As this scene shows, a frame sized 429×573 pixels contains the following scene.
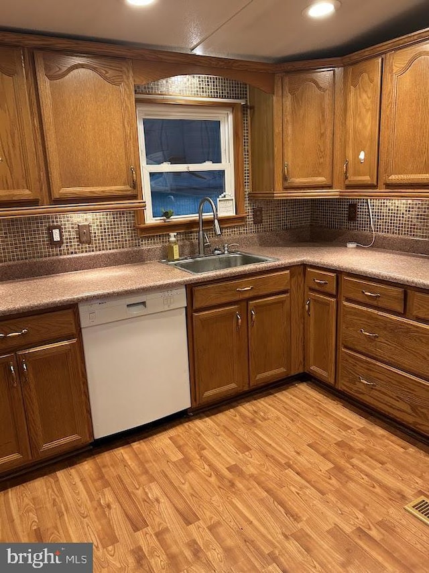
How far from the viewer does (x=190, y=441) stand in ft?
8.13

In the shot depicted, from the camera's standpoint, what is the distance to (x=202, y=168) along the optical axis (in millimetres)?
3129

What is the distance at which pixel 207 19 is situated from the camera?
217 centimetres

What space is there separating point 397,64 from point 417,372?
1705mm

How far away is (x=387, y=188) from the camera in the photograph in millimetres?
2629

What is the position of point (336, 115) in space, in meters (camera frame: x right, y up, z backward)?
(0.79, 1.11, -2.82)

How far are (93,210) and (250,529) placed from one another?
1.77 meters

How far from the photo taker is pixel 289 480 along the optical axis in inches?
83.8

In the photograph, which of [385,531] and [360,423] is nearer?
[385,531]

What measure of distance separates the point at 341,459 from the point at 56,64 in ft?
8.22

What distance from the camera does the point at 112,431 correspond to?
2.41 metres

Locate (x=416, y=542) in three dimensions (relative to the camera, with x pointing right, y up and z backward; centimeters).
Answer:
(81, -102, -173)

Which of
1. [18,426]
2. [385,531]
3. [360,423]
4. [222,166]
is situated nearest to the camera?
[385,531]

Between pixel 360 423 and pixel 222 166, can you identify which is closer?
pixel 360 423

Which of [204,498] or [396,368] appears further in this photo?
[396,368]

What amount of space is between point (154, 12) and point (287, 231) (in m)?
1.89

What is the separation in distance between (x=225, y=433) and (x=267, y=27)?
2.27m

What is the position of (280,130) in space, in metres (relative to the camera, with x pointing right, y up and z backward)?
(0.45, 1.06, -2.94)

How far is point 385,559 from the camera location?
5.46 feet

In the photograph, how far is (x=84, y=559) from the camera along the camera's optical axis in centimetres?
171

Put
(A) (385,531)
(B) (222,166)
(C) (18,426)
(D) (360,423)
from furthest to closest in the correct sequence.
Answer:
(B) (222,166), (D) (360,423), (C) (18,426), (A) (385,531)

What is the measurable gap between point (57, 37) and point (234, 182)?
1.49m

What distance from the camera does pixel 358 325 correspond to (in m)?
2.59
